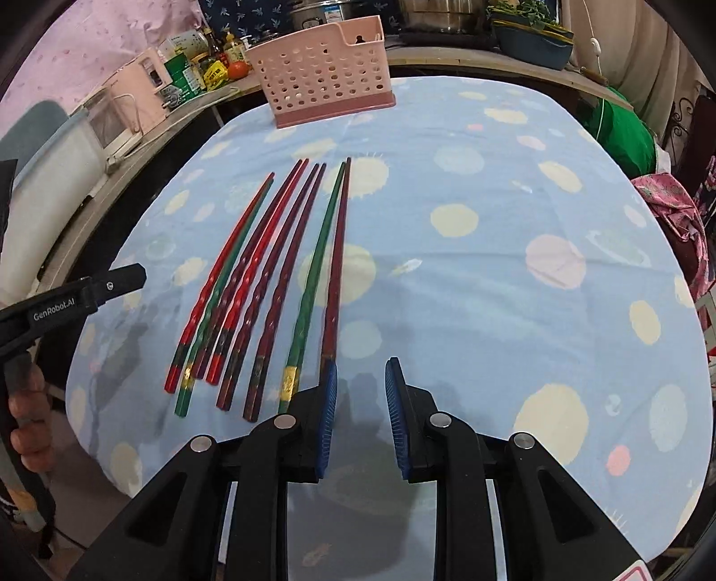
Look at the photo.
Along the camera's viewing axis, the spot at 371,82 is 0.296 m out.
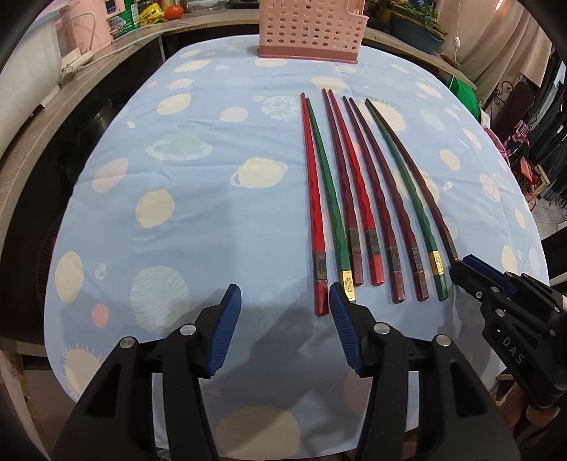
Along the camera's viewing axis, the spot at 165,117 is 0.201 m out.
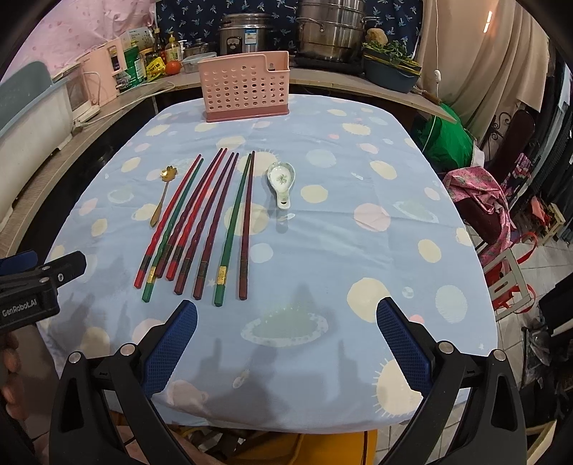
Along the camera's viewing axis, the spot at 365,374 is 0.160 m out.
